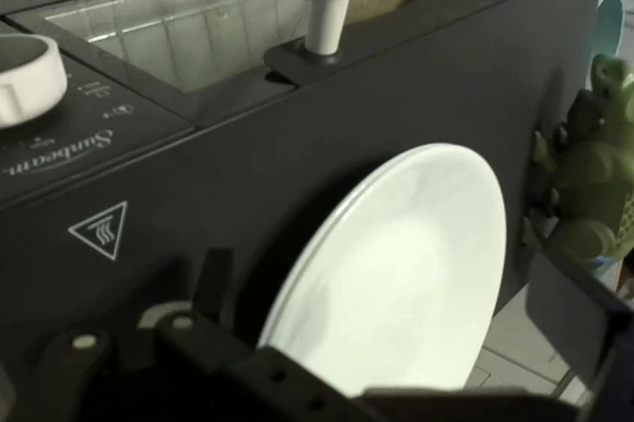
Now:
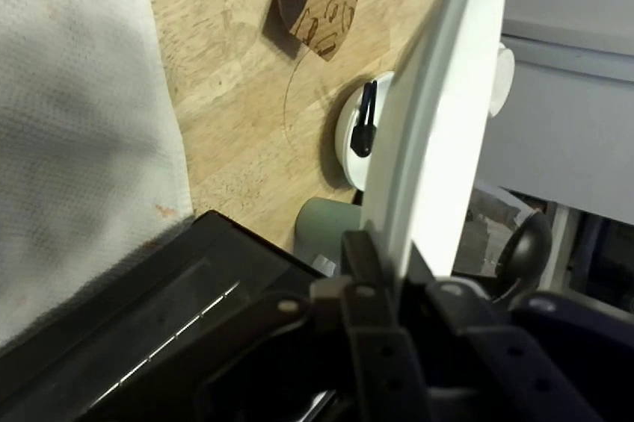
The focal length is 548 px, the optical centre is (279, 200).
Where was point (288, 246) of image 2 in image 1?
hidden
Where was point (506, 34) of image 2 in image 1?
out of view
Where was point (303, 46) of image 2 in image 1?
out of view
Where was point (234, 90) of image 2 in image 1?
out of view
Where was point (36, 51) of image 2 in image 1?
out of view
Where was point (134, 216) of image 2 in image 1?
out of view
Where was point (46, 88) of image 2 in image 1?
out of view
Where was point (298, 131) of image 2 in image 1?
out of view
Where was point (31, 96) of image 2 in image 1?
out of view
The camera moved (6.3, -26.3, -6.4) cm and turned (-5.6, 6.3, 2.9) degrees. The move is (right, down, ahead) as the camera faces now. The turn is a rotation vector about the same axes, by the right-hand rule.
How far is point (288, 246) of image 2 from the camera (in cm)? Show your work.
Same point in image 1: hidden, so can't triangulate
Depth ≈ 62.1 cm
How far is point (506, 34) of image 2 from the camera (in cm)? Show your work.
Same point in image 1: out of view, so can't triangulate
Depth ≈ 153.2 cm
